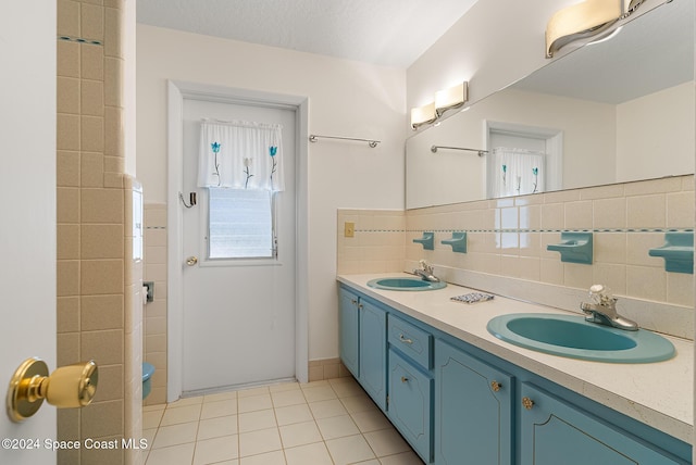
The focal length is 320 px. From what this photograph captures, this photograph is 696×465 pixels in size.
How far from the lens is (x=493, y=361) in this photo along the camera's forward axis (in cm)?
100

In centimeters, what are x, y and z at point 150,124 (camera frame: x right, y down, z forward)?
(-130, -71, 209)

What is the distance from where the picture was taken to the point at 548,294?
143 centimetres

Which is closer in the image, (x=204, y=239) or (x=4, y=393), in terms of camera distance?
(x=4, y=393)

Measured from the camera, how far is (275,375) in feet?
8.12

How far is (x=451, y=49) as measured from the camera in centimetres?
211

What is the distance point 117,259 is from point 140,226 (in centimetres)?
21

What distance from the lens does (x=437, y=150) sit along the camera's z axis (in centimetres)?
223

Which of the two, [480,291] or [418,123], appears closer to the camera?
[480,291]

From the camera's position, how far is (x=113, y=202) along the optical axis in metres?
1.01

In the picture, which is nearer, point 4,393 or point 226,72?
point 4,393

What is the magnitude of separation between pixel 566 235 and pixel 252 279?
201cm

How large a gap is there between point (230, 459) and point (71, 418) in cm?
88

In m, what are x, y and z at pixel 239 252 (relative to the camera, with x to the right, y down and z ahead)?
(-0.82, 0.15, 2.42)

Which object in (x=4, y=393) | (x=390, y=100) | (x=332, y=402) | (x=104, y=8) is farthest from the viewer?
(x=390, y=100)

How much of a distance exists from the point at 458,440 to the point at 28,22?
1.49m

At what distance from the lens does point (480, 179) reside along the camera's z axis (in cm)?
187

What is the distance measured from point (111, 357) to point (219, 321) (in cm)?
138

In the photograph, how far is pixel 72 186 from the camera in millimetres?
985

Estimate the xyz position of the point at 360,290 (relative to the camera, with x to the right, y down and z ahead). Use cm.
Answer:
(8, 37, 200)

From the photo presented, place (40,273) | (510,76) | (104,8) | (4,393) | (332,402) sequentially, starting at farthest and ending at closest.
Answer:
(332,402) > (510,76) > (104,8) > (40,273) > (4,393)

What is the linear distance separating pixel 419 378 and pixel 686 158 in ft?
4.01

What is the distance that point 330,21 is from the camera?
2.04 meters
